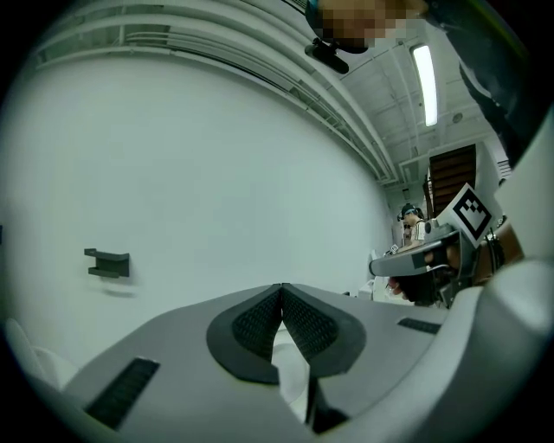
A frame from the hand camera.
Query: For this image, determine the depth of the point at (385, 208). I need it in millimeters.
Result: Maybe 2790 mm.
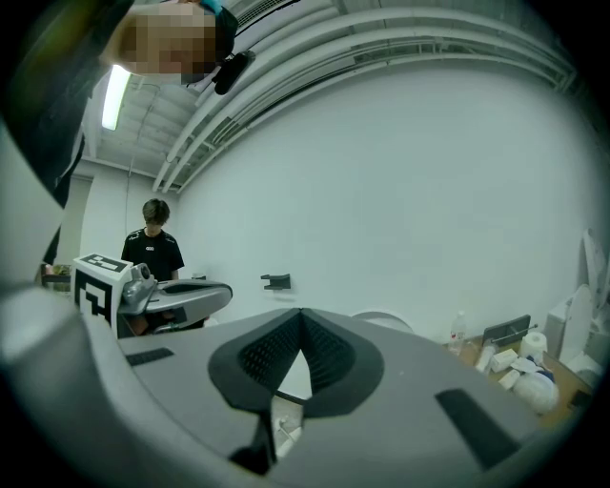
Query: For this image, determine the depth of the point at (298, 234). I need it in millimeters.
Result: Maybe 860 mm.
